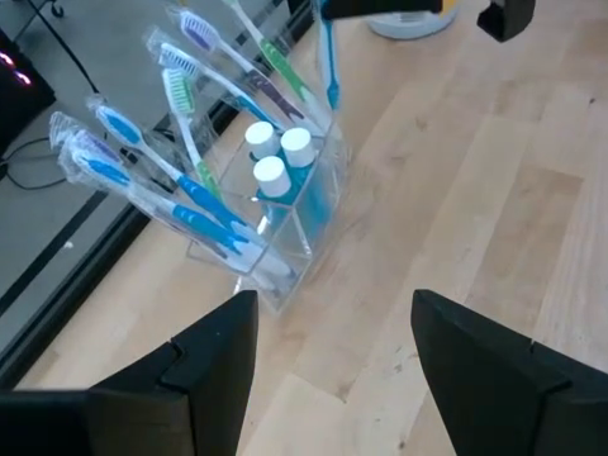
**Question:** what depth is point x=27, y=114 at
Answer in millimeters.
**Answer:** About 2081 millimeters

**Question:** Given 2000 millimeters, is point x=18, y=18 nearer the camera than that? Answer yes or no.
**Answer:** No

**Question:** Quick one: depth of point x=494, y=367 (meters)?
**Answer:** About 0.070 meters

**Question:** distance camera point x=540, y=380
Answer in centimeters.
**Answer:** About 6.2 centimeters

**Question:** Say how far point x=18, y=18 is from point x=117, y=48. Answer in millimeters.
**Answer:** About 783 millimeters

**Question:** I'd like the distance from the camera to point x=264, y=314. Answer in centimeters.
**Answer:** About 33.4 centimeters

